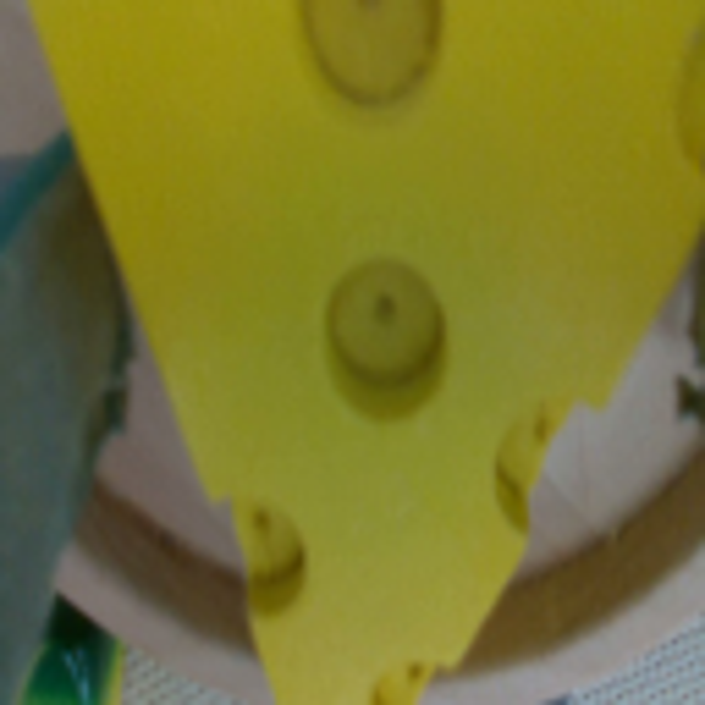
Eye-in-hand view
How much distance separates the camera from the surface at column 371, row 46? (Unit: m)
0.048 m.
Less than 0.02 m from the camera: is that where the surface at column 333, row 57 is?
No.
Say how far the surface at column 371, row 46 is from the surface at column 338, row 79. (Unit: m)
0.003 m.
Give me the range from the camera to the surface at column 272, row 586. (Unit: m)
0.066 m.
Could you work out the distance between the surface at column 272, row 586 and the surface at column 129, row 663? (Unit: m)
0.076 m.
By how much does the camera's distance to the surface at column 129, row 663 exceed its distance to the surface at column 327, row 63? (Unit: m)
0.080 m.
